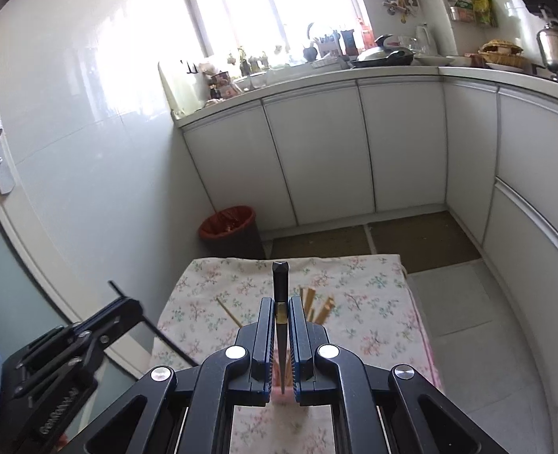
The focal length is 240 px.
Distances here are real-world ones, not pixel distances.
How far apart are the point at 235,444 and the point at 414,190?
1.207 meters

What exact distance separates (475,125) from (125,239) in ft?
4.130

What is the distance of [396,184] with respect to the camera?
1.055m

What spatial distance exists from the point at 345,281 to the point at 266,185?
0.693 meters

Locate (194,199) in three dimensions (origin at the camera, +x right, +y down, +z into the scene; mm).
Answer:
(-386, -127, 1067)

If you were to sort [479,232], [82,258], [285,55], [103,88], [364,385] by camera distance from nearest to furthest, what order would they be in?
[364,385], [82,258], [103,88], [479,232], [285,55]

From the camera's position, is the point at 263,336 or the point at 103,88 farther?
the point at 103,88

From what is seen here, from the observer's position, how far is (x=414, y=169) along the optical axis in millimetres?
996

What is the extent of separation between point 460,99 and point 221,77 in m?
1.331

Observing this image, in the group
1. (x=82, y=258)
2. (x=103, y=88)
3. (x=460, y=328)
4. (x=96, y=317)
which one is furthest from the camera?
(x=460, y=328)

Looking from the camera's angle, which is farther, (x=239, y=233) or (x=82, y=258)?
(x=239, y=233)

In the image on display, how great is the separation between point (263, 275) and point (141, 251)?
40.9 centimetres

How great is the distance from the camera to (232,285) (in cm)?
64.3

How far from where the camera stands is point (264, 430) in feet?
1.035

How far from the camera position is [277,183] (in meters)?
1.117

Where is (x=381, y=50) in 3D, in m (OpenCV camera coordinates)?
(0.479, -0.853, 0.861)

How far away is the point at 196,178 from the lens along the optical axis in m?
1.099

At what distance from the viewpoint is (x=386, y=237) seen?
1.111m

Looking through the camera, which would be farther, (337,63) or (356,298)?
(337,63)

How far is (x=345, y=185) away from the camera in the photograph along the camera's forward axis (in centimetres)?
109.0

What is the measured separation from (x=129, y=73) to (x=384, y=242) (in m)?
1.322

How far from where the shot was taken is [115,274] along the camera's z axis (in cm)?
56.8

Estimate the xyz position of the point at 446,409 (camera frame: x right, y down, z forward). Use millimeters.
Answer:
(47, 50, 41)
